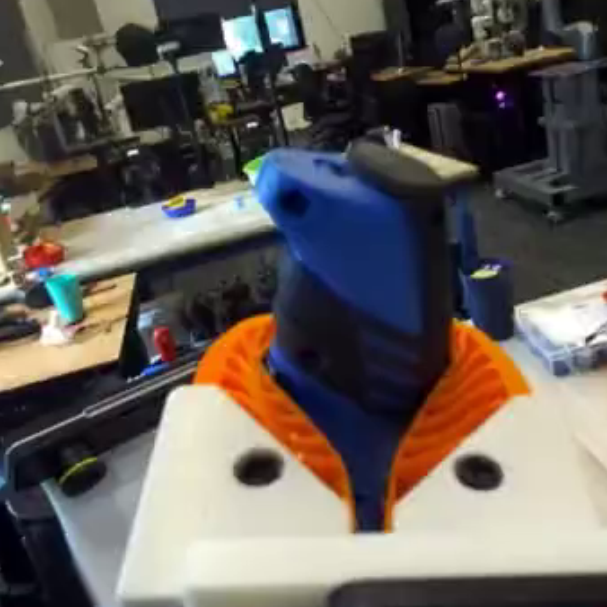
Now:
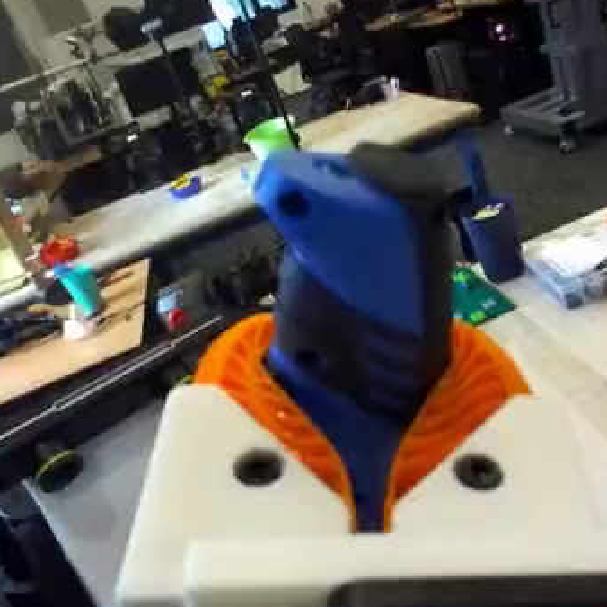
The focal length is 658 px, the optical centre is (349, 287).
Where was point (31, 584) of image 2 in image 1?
[28, 586]
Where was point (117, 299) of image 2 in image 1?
[99, 309]
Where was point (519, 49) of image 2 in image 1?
[518, 118]
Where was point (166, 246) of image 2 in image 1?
[153, 263]
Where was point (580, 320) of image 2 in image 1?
[567, 388]
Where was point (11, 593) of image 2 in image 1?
[4, 594]
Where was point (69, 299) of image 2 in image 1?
[50, 303]
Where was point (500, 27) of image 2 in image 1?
[500, 95]
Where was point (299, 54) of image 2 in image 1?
[303, 93]
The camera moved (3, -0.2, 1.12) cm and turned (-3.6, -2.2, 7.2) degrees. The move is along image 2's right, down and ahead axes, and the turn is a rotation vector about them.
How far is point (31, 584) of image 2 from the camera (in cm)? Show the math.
Same point in image 1: (28, 586)
Lens distortion: small
Corrected for the turn = (28, 586) rotated by (3.6, 2.2, -7.2) degrees = (102, 567)
Shift in x = 102 - 31 = 71 px
Pixels from centre = 102 - 349 = -247 px
Depth = (focal length * move right - pixels from centre * move ahead) / shift = (658 * 3 - (-247) * 1.12) / 71 = (1974 - (-276.64)) / 71 = 2250.64 / 71 = 31.7 cm
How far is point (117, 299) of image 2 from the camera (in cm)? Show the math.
Same point in image 1: (99, 309)
Lens distortion: small
Corrected for the turn = (99, 309) rotated by (3.6, 2.2, -7.2) degrees = (130, 297)
Shift in x = 130 - 117 = 13 px
Pixels from centre = 130 - 349 = -219 px
Depth = (focal length * move right - pixels from centre * move ahead) / shift = (658 * 3 - (-219) * 1.12) / 13 = (1974 - (-245.28)) / 13 = 2219.28 / 13 = 170.7 cm
